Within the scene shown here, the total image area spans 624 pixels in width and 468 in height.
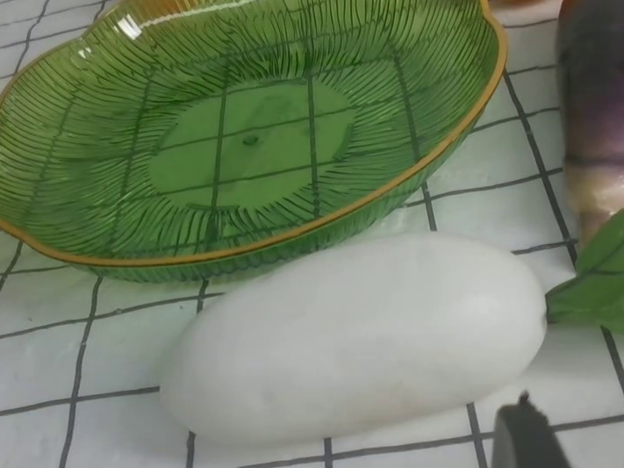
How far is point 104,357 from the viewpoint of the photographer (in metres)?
0.307

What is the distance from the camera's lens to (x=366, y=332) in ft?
0.757

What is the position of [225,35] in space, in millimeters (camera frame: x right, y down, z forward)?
(-49, -113, 458)

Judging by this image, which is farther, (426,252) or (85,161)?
(85,161)

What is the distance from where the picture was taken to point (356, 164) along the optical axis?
361 millimetres

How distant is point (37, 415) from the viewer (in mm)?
294

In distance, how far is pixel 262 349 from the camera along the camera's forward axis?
0.236 m

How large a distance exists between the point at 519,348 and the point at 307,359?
0.063m

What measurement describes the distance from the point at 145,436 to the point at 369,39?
0.821ft

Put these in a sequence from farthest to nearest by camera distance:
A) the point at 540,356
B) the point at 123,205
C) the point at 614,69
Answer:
the point at 123,205
the point at 614,69
the point at 540,356

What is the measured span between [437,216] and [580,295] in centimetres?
8.6

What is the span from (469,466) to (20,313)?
7.94 inches

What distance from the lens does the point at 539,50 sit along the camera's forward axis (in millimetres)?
395

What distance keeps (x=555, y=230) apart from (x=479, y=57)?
0.097 m

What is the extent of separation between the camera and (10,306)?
34.2 cm

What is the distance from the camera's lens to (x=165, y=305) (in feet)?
1.046

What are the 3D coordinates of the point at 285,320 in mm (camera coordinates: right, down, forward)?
(-8, 26, 238)

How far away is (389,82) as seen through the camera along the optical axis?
0.404m

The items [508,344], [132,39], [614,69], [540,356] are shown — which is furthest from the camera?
[132,39]

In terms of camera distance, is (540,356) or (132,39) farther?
(132,39)

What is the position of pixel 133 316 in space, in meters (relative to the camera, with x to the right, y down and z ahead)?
(-0.072, 0.033, 0.319)

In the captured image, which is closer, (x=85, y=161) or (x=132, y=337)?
(x=132, y=337)

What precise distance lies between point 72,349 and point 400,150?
0.544ft
